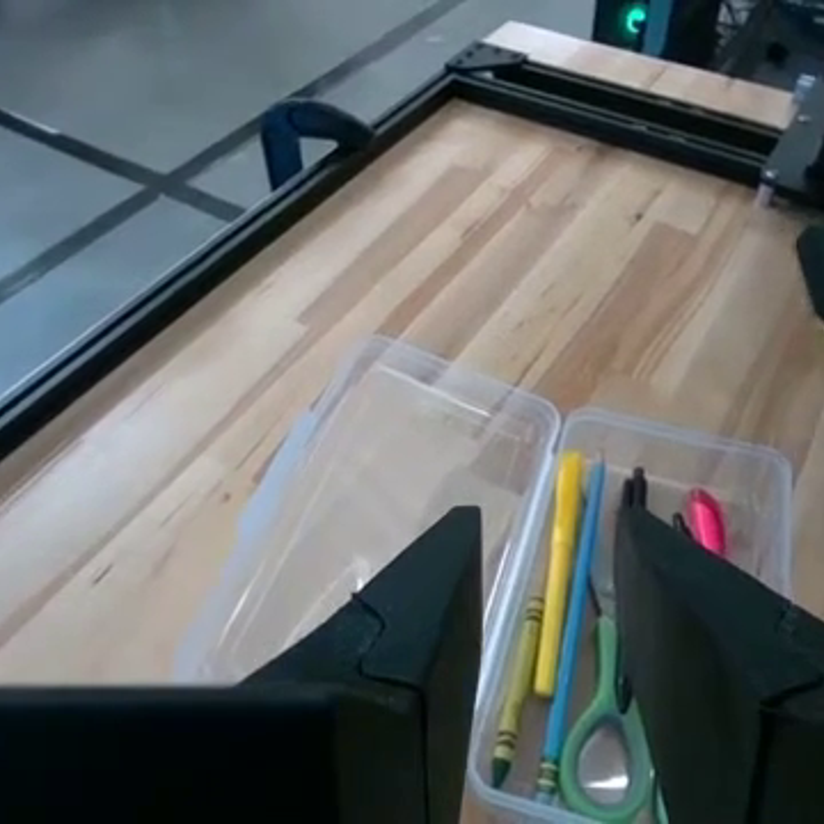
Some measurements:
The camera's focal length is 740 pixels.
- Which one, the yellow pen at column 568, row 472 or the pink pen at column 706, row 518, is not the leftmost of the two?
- the pink pen
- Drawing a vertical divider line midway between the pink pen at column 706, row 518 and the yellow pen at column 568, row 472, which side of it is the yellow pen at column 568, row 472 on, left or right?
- left
